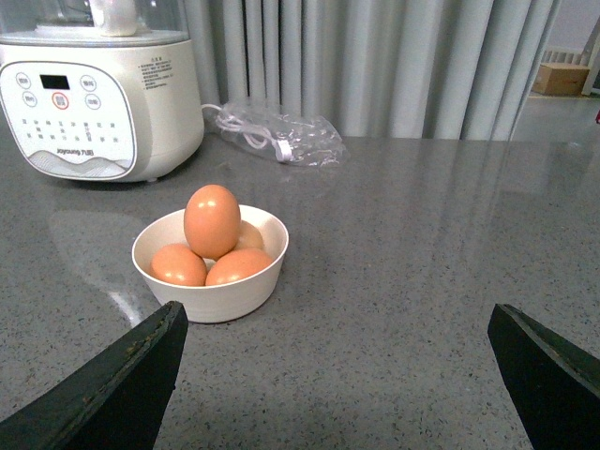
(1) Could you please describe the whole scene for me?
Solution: A white bowl holding several brown eggs sits on a dark grey, speckled surface. Behind it on the left is a white appliance with buttons on its front, and a clear plastic bag with a white cord lies nearby. Pale curtains hang in the background, and two dark gripper fingers reach in from the lower corners.
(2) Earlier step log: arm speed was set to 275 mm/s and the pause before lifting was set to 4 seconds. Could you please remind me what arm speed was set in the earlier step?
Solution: 275 mm/s
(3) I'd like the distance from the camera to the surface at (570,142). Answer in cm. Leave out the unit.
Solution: 67.9
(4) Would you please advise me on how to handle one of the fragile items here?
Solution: Please grip an egg gently and lift it slowly, as its shell could crack under too much pressure.
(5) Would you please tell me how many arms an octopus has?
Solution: An octopus has eight arms.
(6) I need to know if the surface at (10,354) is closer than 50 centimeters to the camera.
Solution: Yes.
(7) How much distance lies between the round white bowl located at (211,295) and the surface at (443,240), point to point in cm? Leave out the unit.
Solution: 25.1
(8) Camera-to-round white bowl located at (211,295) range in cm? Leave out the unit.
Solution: 24.8
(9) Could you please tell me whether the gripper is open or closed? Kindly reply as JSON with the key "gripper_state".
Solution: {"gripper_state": "open"}
